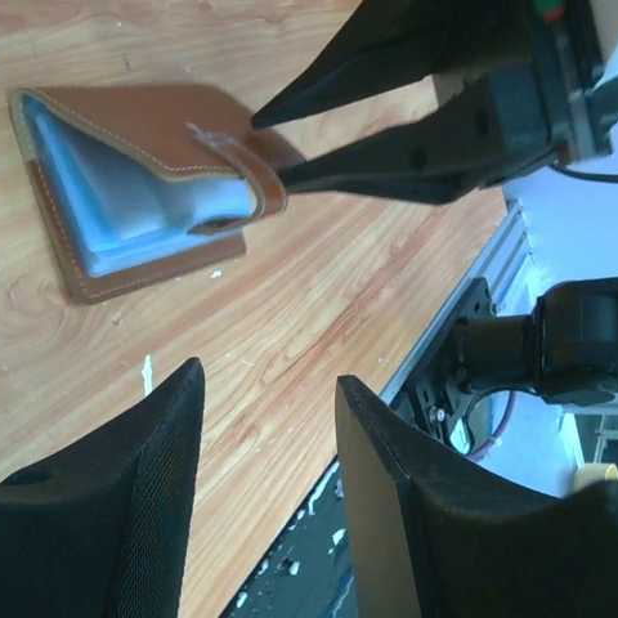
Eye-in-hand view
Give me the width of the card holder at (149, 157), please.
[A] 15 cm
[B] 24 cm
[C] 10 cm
C
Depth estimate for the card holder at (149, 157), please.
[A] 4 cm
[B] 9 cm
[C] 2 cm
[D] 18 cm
D
